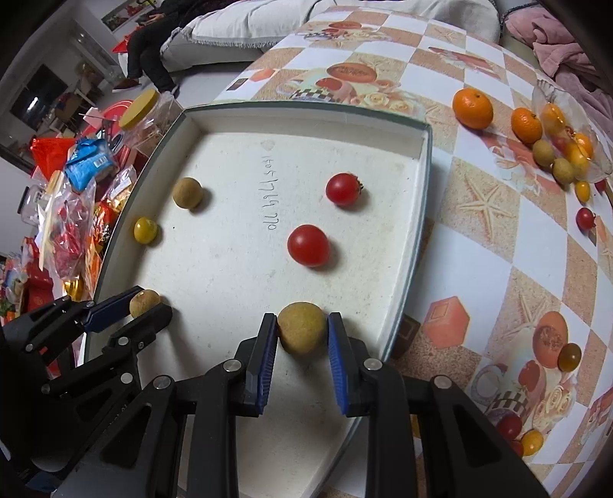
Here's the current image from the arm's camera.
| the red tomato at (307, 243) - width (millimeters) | 24 |
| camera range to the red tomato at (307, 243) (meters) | 0.123 |
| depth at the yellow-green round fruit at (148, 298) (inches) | 5.5 |
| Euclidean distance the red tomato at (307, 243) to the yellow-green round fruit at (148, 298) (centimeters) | 11.7 |
